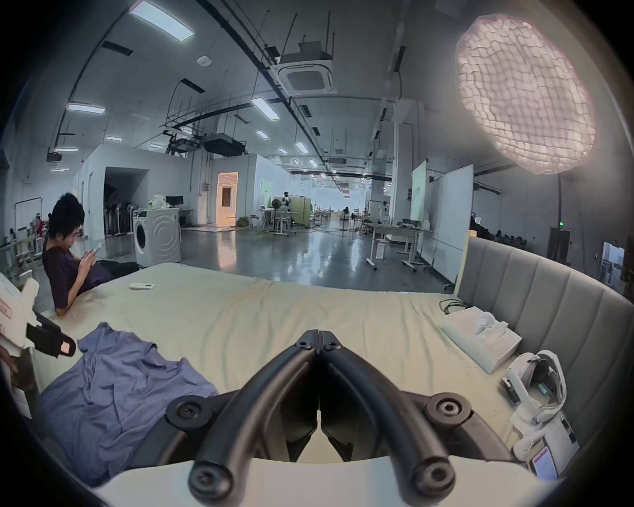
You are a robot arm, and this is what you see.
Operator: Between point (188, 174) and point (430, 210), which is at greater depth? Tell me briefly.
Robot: It's point (188, 174).
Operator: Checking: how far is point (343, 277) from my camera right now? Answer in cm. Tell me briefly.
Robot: Roughly 260 cm from the viewpoint.
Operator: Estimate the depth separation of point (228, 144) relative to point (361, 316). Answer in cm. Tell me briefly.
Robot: The gap is 492 cm.
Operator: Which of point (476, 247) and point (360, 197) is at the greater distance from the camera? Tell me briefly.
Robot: Point (360, 197), by depth.
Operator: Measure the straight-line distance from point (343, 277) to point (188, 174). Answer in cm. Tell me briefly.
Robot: I'd say 746 cm.
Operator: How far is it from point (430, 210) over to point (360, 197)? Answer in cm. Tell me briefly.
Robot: Looks like 362 cm.
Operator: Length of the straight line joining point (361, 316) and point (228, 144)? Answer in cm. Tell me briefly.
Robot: Roughly 734 cm in a straight line.
